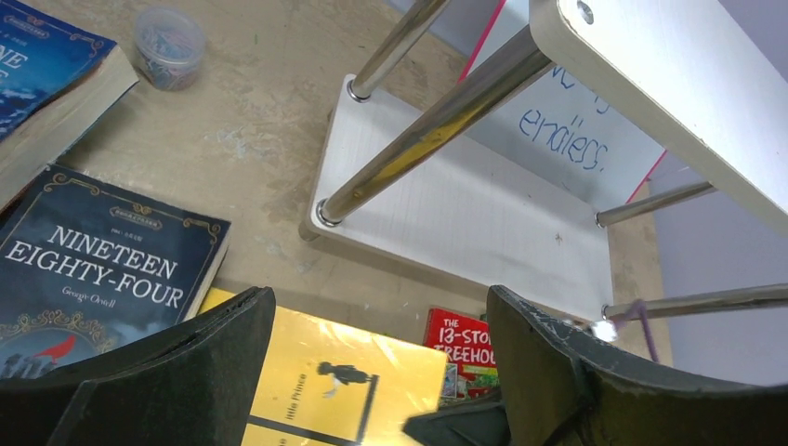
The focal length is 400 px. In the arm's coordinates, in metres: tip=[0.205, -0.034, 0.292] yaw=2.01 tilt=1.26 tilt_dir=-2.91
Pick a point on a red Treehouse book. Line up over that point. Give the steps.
Red Treehouse book: pixel (462, 347)
Going straight down, the gripper lands at: (229, 346)
Gap right in the picture: about 0.262 m
Gap up in the picture: about 0.008 m
Picture right, in the arm's axes = (cos(yaw), sin(yaw)) = (cos(2.01), sin(2.01)) = (-0.425, 0.905)
Picture up, in the arm's axes = (-sin(yaw), cos(yaw)) = (-0.905, -0.425)
Move = gap right * picture right + gap up * picture up = 0.262 * (-0.425, 0.905) + 0.008 * (-0.905, -0.425) = (-0.119, 0.234) m
Target = tip + move = (0.205, -0.034) + (-0.119, 0.234) = (0.086, 0.200) m
Length of the move = sqrt((-0.119)^2 + 0.234^2) = 0.263 m
Already lined up (within 0.02 m)? 0.263 >= 0.02, so no
